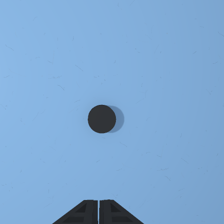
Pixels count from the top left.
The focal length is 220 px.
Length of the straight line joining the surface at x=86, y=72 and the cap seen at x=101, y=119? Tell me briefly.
Roughly 3.2 inches in a straight line.

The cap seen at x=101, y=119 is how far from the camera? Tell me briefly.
About 13.9 inches from the camera.

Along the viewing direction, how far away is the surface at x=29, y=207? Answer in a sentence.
That's 14.7 inches.

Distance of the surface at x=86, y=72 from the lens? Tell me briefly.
14.0 inches or so.

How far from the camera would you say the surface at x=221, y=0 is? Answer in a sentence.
It's about 14.2 inches away.

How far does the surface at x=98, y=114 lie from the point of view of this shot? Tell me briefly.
Maybe 13.8 inches.

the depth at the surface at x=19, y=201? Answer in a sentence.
That's 14.5 inches.

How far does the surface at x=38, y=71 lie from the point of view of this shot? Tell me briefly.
Estimated at 13.7 inches.

